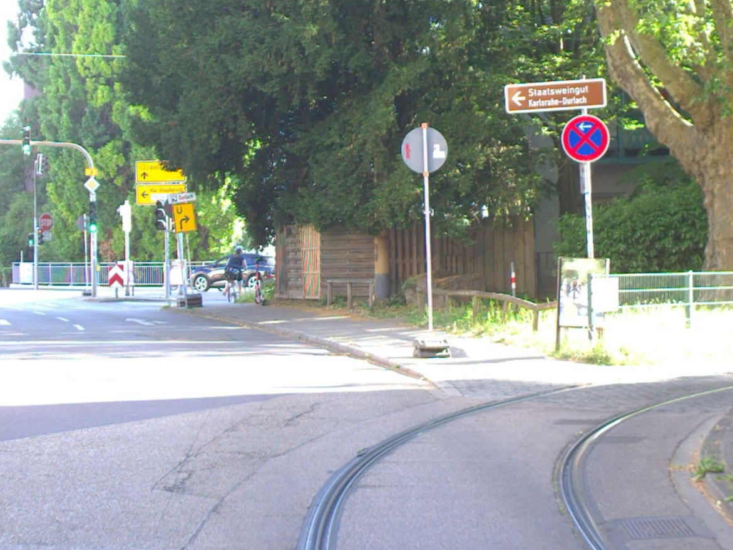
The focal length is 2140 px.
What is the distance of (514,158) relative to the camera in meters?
45.6

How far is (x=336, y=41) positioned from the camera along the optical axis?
43.7 m

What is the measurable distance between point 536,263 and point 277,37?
291 inches

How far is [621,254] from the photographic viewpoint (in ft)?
135

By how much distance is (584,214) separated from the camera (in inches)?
1917

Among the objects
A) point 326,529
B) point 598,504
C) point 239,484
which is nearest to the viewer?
point 326,529

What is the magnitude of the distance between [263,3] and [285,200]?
9.46m

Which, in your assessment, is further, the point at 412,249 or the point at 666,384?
the point at 412,249

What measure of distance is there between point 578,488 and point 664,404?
7044mm

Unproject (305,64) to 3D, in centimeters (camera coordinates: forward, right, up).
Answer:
(4407, -126, 429)

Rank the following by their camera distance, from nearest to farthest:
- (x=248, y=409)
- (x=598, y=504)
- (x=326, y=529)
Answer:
(x=326, y=529)
(x=598, y=504)
(x=248, y=409)

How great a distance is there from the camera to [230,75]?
151ft

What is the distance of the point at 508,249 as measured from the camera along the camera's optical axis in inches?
1826

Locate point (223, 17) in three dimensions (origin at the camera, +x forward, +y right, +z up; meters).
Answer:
(48.45, -3.24, 5.77)

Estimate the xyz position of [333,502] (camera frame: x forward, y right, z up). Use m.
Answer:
(13.28, -0.20, -1.40)

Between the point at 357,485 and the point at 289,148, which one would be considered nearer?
the point at 357,485

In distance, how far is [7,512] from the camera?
40.9 feet

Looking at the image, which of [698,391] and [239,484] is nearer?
[239,484]

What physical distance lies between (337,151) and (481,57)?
147 inches

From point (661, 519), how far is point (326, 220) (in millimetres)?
36868

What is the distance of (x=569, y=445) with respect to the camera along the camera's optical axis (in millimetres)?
16852

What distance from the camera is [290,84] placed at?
1738 inches

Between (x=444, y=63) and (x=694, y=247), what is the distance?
7174 millimetres
